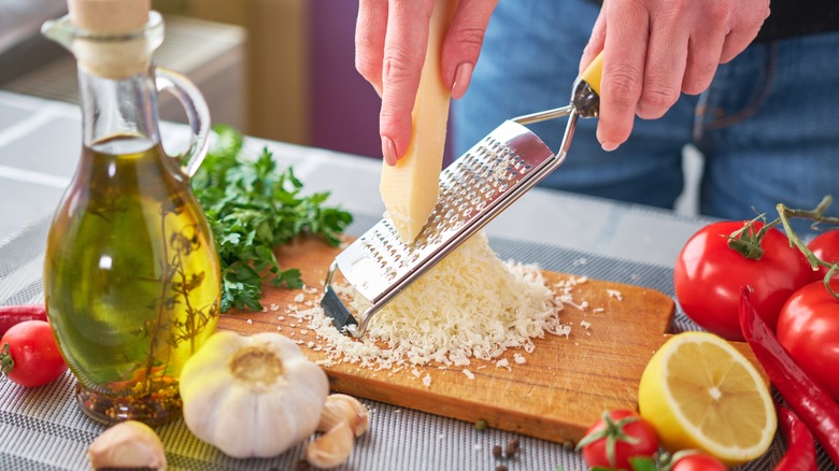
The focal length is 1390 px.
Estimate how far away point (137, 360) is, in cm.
62.6
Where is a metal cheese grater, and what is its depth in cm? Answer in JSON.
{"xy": [454, 208], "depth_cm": 71.8}
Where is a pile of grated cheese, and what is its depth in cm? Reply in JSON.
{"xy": [452, 314], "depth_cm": 71.0}
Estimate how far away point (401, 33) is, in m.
0.668
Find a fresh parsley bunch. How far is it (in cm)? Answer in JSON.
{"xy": [256, 216], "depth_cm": 78.3}
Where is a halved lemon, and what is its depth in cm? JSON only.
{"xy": [707, 399], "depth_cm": 62.3}
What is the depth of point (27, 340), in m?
0.658
